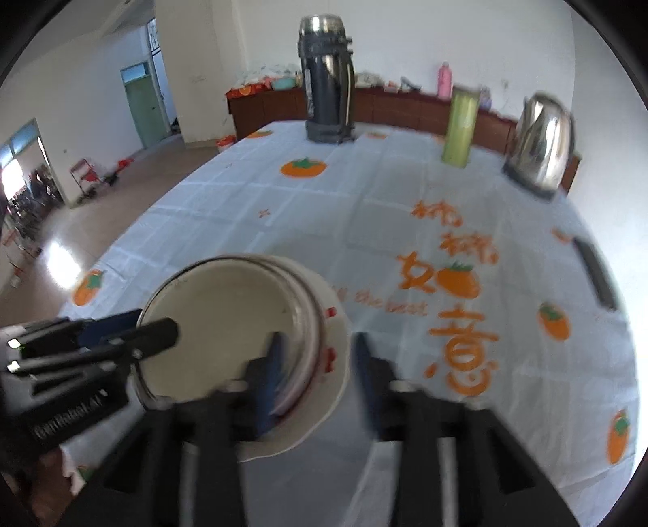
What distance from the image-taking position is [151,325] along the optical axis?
11.4cm

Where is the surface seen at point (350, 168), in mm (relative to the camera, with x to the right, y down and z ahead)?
(62, -200, 424)

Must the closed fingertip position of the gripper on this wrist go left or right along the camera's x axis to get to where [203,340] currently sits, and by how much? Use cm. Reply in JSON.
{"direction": "left", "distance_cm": 7.8}

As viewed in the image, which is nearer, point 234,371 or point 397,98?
point 234,371

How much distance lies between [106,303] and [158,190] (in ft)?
9.364

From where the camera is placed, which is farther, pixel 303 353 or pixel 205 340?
pixel 205 340

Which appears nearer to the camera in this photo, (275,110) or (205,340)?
(205,340)

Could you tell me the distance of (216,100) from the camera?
247.4 centimetres

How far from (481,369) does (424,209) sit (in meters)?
0.238

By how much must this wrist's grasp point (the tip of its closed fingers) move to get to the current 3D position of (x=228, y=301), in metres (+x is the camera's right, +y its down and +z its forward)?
(-0.061, -0.020, 0.032)

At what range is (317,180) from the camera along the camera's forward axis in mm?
401

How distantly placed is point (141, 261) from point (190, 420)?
33.5 centimetres

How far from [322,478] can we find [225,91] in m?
3.523

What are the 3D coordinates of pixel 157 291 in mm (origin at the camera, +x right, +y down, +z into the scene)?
(-106, 9, 141)

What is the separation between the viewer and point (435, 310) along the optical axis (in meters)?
0.220

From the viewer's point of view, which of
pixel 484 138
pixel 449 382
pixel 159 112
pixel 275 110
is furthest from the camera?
pixel 159 112

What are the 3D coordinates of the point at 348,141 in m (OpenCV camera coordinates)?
(0.075, -0.327, 0.529)

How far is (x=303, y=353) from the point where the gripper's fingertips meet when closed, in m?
0.013

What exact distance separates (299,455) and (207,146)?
4.052 meters

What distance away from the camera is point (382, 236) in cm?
29.3

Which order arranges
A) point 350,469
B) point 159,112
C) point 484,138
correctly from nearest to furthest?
point 350,469 < point 484,138 < point 159,112

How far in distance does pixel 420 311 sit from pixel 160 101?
6.685m

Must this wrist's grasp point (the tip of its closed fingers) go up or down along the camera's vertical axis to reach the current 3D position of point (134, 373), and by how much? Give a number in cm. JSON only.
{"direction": "down", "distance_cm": 1.8}

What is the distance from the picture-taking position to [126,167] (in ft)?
11.747

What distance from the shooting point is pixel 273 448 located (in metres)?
0.119

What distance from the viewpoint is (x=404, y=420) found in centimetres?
6.2

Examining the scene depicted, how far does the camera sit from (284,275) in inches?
5.80
